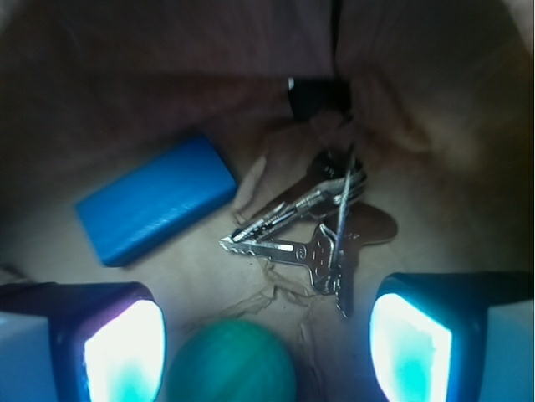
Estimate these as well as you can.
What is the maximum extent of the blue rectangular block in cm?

~6.2 centimeters

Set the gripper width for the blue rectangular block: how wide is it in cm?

~3.2 centimeters

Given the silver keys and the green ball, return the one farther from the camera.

The silver keys

